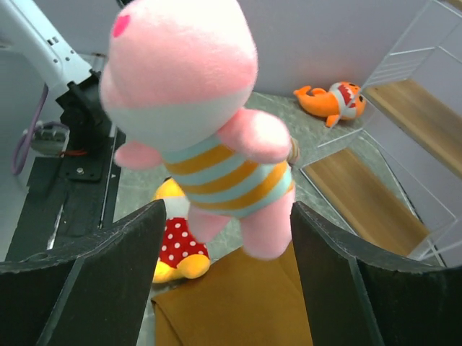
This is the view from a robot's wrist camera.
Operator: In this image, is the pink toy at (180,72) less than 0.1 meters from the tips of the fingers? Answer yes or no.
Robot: yes
